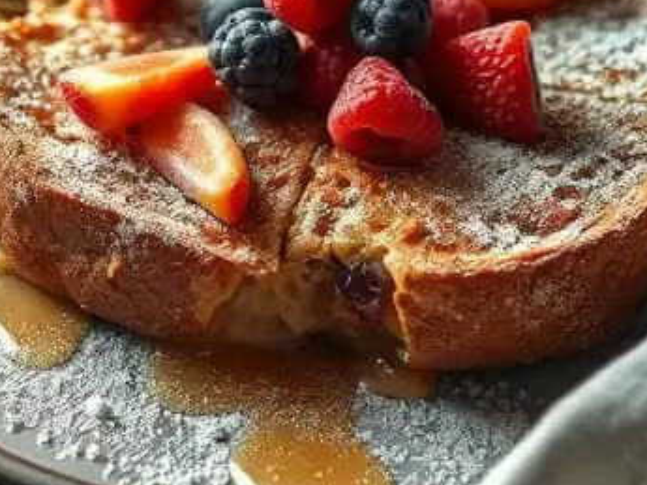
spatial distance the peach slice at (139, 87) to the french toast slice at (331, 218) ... 5.0 centimeters
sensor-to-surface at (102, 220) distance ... 68.9 centimeters
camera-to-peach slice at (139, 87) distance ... 70.8 centimeters
